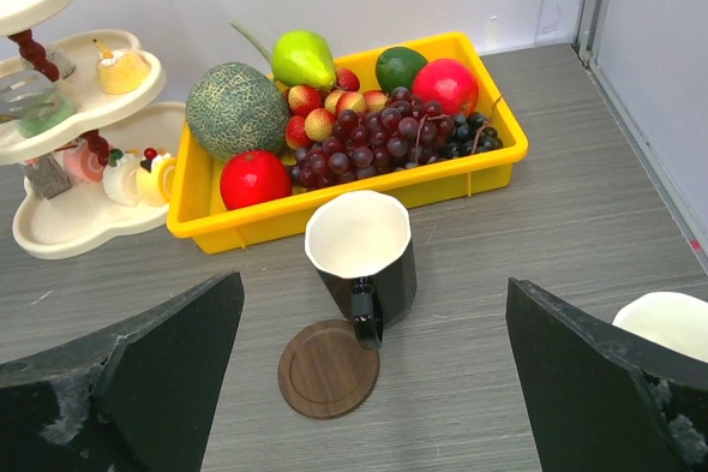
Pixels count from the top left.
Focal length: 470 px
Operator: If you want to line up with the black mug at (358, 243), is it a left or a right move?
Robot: left
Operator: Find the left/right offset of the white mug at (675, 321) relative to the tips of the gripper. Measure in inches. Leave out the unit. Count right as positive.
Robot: +7.3
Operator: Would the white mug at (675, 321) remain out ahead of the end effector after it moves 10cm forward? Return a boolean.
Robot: False
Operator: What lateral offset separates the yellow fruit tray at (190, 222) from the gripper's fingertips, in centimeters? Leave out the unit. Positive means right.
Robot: -18.6
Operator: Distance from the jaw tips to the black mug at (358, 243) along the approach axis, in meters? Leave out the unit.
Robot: 0.157
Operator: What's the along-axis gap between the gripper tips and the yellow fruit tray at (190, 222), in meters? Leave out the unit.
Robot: 0.222
